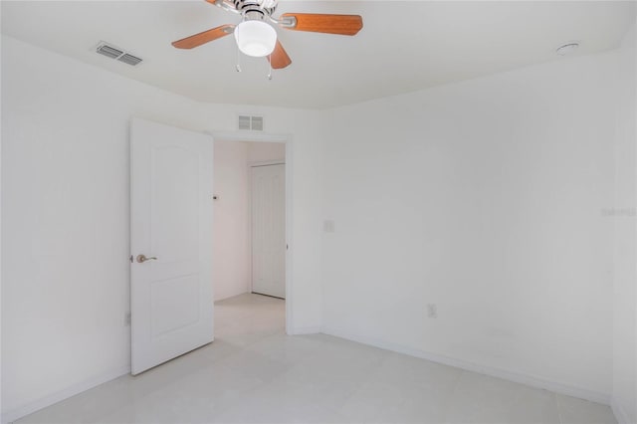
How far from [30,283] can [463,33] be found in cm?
317

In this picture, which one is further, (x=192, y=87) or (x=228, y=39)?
(x=192, y=87)

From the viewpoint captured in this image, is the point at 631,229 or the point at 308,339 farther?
the point at 308,339

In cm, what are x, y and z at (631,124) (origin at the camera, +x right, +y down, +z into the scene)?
(186, -52, 192)

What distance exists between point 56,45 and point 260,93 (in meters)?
1.45

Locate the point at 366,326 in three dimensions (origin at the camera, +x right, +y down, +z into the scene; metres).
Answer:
(0.48, 1.15, 3.22)

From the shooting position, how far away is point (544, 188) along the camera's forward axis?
2.39 metres

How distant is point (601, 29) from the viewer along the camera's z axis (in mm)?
1919

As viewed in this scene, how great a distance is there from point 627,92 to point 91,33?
10.9 ft

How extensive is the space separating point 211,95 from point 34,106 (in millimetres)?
1311

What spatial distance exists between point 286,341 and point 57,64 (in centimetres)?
292

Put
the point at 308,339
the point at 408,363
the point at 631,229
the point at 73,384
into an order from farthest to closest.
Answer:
the point at 308,339, the point at 408,363, the point at 73,384, the point at 631,229

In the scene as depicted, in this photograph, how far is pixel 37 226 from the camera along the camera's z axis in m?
2.14

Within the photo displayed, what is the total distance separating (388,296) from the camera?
3102 mm

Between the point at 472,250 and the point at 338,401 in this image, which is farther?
the point at 472,250

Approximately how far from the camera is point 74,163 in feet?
7.59

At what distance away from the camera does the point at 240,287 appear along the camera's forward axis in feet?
16.3

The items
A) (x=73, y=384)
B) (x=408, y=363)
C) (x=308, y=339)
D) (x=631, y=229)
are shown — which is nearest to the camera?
(x=631, y=229)

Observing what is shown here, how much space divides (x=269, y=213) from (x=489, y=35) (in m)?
3.58

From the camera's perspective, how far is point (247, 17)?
4.82 ft

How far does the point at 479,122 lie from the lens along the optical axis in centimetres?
263

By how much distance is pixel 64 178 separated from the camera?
2.26 metres

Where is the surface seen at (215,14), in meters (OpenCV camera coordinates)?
(-0.57, -1.09, 1.79)
